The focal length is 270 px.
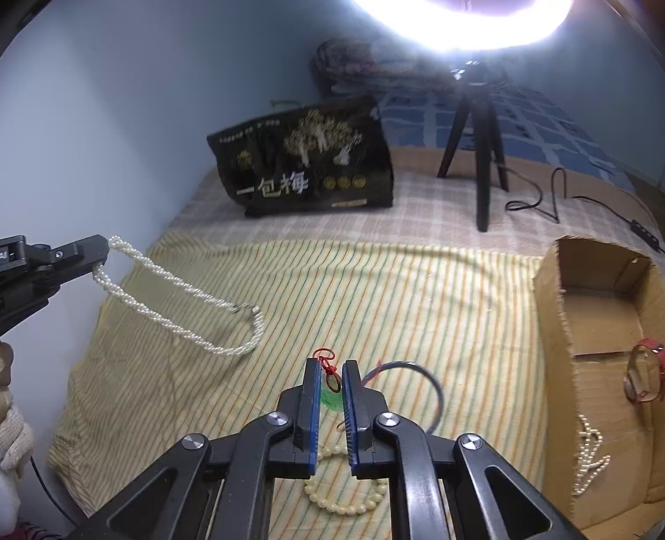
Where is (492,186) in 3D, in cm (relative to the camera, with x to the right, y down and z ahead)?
(24.0, -13.1, 34.5)

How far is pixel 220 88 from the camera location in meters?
0.529

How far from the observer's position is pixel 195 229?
434 mm

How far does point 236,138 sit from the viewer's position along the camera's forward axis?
321 mm

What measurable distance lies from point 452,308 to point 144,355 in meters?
0.360

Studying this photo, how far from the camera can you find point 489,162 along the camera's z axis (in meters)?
0.262

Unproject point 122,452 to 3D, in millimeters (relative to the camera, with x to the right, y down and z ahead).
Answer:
(-246, 205, 189)

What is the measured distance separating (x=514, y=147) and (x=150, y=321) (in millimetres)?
734

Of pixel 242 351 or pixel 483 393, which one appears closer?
pixel 483 393

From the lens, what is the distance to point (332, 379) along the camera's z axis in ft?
0.398

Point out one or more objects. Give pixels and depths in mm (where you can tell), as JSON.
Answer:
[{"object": "cream bead bracelet", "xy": [348, 509]}, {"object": "pearl strand", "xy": [589, 456]}, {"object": "open cardboard box", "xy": [558, 323], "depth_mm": 143}, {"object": "dark thin hoop", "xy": [437, 385]}, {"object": "ring light tripod", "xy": [478, 134]}, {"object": "green pendant", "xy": [330, 400], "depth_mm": 120}]

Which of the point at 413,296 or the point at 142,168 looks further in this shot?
the point at 142,168

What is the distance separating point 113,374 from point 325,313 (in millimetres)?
313

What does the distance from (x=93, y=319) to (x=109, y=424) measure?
21.6 cm

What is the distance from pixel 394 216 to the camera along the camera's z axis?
1.105 ft

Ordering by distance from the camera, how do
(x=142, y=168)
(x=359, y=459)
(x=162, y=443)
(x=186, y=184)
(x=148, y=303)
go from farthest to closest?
(x=186, y=184) → (x=142, y=168) → (x=148, y=303) → (x=162, y=443) → (x=359, y=459)

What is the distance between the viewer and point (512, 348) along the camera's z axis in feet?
0.624

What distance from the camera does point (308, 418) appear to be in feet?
0.248
